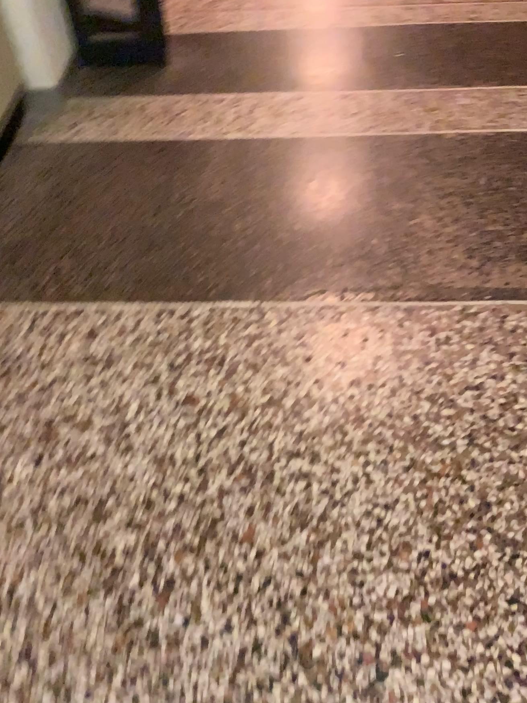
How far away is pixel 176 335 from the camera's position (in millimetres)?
1570

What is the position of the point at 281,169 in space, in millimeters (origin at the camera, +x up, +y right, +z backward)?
(565, 57, -1998)

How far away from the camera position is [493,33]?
8.38 feet

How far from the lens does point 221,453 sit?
1.36 meters

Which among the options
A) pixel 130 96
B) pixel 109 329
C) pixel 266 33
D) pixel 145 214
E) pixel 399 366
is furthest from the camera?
pixel 266 33

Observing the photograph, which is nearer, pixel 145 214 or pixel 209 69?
pixel 145 214

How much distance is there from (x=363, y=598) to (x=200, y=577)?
30 cm

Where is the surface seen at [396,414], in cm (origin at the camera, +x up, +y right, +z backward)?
(-14, 29, -139)

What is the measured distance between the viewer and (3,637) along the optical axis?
1129 mm

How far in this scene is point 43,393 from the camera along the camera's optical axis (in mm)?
1473

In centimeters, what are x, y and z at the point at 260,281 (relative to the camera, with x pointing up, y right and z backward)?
(18, -1, -168)

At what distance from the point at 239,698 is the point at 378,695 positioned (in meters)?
0.23

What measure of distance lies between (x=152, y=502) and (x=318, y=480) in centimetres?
34

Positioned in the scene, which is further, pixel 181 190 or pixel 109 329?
pixel 181 190

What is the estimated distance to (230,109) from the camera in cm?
226

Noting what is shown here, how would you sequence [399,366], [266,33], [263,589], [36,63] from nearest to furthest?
[263,589] → [399,366] → [36,63] → [266,33]

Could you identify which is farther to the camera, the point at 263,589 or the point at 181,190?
the point at 181,190

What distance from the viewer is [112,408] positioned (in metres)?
1.44

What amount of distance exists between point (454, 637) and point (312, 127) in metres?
1.64

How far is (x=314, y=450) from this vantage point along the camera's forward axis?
135 cm

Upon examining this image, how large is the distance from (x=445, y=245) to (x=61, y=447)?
1.10 metres

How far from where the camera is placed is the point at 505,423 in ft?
4.47

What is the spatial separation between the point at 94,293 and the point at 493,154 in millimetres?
1291
